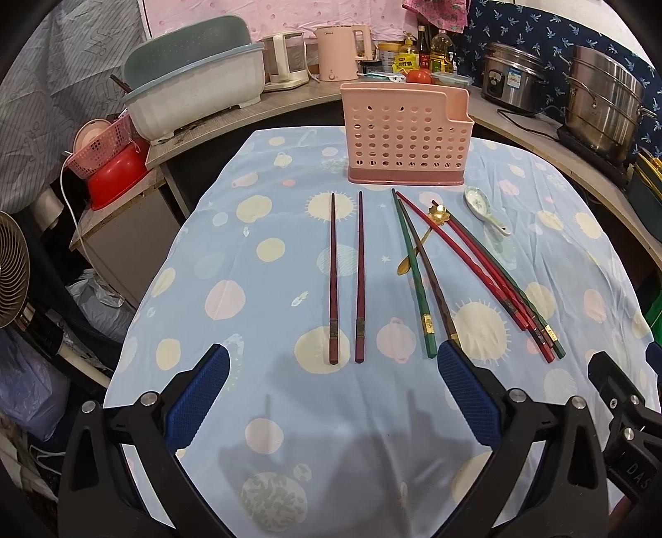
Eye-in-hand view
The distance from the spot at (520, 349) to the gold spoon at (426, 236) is 16.6 centimetres.
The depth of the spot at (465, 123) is 26.9 centimetres.
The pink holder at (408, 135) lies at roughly 29.6 centimetres from the camera.
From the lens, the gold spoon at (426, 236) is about 28.2 centimetres away.
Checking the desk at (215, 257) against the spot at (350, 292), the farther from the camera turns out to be the desk at (215, 257).
